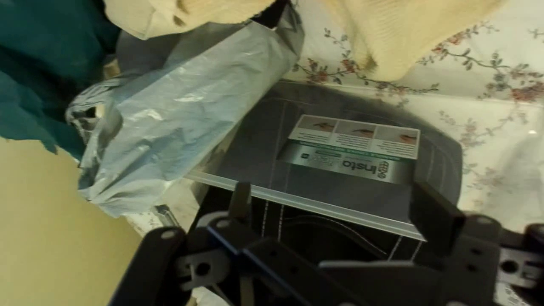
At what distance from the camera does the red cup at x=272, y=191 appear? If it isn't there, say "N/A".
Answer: N/A
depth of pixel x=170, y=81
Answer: 0.360 metres
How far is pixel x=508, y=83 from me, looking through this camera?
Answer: 0.398 metres
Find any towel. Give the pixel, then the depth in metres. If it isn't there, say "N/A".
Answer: x=395, y=38, 0.407 metres
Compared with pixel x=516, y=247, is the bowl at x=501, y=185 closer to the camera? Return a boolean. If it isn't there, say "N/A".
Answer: N/A
